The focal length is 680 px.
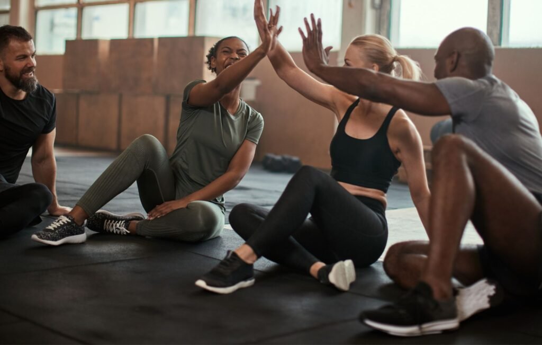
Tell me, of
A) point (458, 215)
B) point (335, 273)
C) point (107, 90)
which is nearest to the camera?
point (458, 215)

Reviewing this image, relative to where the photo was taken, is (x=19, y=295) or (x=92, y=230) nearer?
(x=19, y=295)

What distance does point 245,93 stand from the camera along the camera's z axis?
8.92 metres

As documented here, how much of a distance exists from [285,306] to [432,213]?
59 centimetres

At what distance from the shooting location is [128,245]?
10.00 ft

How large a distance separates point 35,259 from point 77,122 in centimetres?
827

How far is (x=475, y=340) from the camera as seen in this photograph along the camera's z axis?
1.91m

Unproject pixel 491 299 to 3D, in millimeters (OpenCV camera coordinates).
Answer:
(691, 398, 2117)

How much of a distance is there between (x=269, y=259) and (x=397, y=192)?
3.83 m

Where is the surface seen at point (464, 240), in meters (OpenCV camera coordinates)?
(1.05, 0.37, 3.66)

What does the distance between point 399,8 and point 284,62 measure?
5271mm

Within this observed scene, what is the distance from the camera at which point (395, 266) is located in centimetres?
243

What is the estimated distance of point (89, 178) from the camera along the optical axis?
6.12 metres

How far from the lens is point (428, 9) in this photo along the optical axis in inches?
295

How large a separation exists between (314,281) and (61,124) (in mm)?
9105

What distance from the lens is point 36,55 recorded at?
1173 centimetres

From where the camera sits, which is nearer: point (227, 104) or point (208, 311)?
point (208, 311)

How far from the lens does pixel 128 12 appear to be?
1050 centimetres

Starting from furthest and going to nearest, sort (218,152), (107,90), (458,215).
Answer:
(107,90)
(218,152)
(458,215)

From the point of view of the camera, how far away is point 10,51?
325cm

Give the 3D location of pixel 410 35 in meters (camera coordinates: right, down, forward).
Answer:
(1.60, -1.57, 7.75)

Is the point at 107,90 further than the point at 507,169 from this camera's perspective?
Yes

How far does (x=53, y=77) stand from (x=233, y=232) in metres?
9.01
